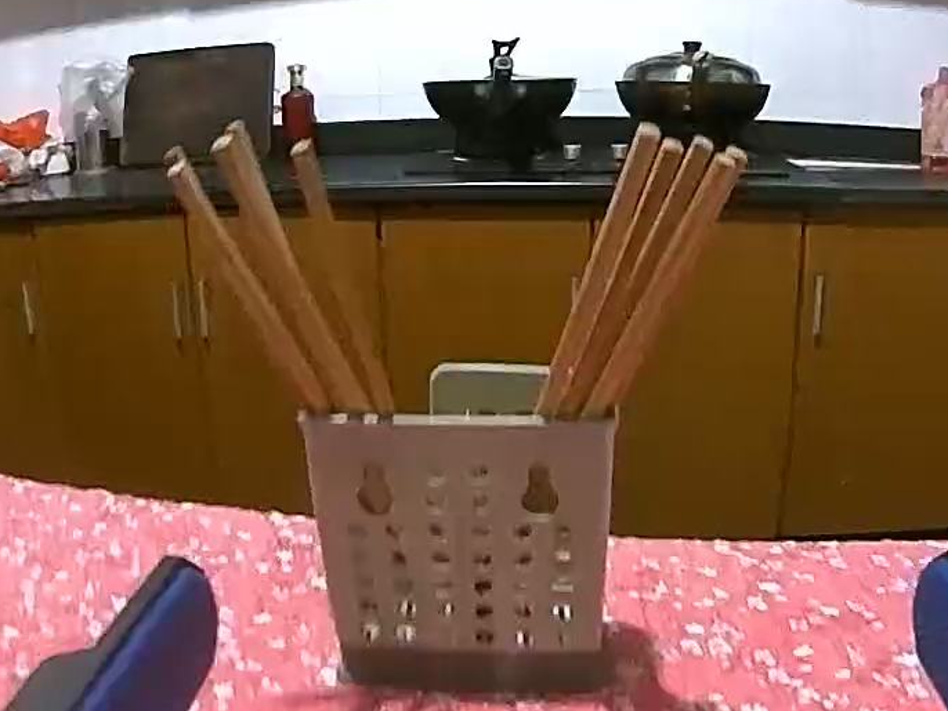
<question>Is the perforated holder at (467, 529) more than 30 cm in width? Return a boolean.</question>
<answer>false</answer>
